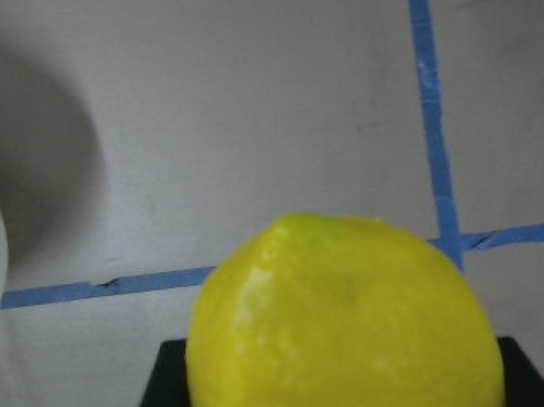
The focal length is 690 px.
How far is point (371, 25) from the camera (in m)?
0.323
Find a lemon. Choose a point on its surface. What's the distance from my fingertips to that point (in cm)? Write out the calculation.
Where the fingertips would meet: pixel (337, 374), depth ≈ 16.0 cm
Lemon: pixel (344, 357), depth ≈ 13.6 cm
Forward = object depth − fingertip depth = 13.6 − 16.0 = -2.4 cm
Right of the fingertips ≈ 0.0 cm
Down from the fingertips ≈ -1.2 cm
Straight-line distance = √(forward² + right² + down²) = √((-2.4)² + 0.0² + (-1.2)²) = 2.7 cm
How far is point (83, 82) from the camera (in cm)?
33.7
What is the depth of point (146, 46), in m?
0.331
